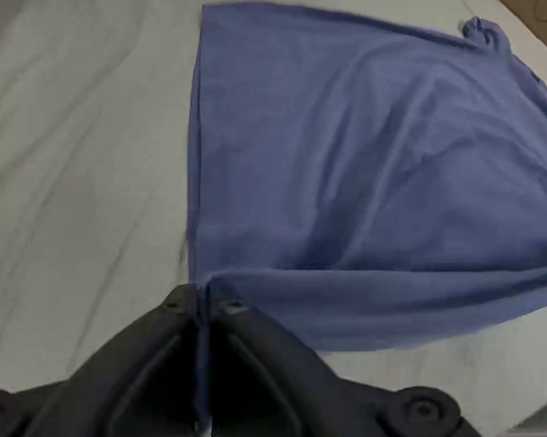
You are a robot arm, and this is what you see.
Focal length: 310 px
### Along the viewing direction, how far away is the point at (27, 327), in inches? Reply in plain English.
The point at (27, 327) appears at a camera distance of 6.4 inches.

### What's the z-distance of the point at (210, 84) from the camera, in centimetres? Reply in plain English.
The z-distance from the camera to the point at (210, 84) is 27.6 centimetres.

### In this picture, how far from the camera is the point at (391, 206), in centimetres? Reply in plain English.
The distance from the camera to the point at (391, 206) is 24.6 centimetres.

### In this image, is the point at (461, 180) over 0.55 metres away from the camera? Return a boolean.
false

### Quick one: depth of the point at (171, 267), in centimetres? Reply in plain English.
Seen from the camera, the point at (171, 267) lies at a depth of 20.2 centimetres.

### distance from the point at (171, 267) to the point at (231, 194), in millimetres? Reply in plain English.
The Euclidean distance from the point at (171, 267) to the point at (231, 194) measures 69 millimetres.

